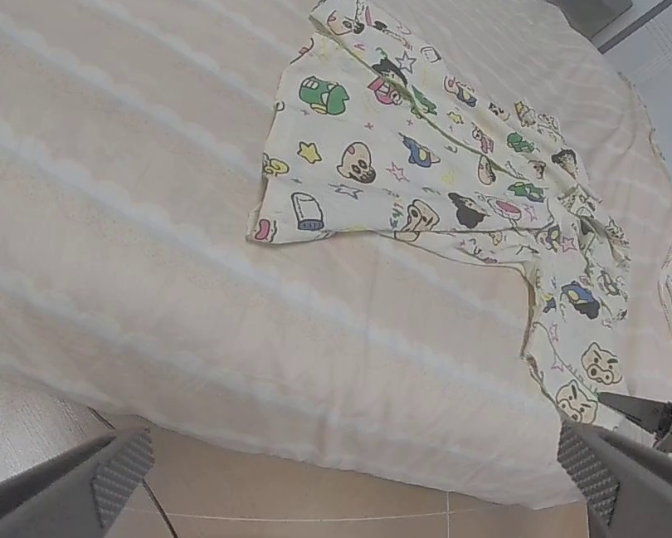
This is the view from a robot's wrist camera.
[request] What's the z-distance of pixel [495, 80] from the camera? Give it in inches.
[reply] 26.2
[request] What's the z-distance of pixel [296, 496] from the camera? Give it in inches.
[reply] 26.9
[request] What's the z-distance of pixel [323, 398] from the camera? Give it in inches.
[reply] 12.2
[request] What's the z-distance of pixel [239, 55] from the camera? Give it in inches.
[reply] 14.0
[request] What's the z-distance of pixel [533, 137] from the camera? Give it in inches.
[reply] 23.9
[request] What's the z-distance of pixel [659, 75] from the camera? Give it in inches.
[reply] 43.1
